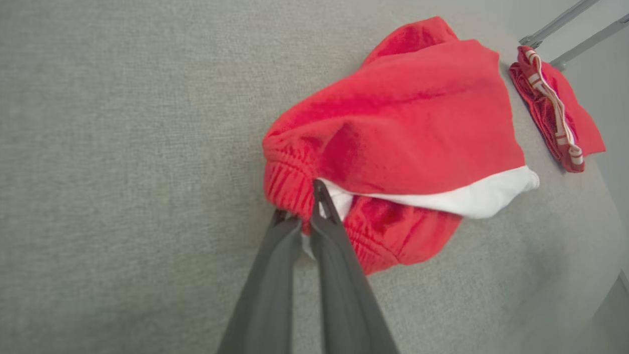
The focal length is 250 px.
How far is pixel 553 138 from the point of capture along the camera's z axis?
0.32 metres

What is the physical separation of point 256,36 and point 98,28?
11.1 cm

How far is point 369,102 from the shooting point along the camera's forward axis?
150 millimetres

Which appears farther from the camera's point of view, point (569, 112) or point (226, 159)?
point (569, 112)

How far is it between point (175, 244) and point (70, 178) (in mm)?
65

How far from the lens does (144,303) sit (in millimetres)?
119

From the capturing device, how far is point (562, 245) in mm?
269

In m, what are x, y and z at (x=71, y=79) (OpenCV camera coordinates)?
(-0.148, -0.059, 0.140)

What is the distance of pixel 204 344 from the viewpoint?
0.408ft

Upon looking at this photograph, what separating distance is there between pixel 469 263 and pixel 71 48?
0.33 metres

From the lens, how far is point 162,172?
5.49 inches

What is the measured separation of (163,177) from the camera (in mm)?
139

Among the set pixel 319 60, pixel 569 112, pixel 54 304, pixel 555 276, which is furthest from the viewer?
pixel 569 112

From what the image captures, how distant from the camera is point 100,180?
0.13 meters

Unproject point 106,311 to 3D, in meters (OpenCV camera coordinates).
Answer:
(-0.098, 0.064, 0.113)

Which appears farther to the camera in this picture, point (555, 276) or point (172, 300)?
point (555, 276)

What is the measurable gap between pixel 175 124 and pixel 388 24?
261 mm

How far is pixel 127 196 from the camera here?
0.425 ft

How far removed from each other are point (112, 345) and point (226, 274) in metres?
0.06

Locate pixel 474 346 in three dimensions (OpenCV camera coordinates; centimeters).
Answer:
(12.2, 13.0, 18.6)

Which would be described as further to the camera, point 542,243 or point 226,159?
point 542,243

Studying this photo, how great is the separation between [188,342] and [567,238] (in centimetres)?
39.0

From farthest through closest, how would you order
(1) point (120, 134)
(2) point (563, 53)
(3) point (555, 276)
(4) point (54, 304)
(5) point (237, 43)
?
(2) point (563, 53) > (3) point (555, 276) > (5) point (237, 43) > (1) point (120, 134) > (4) point (54, 304)
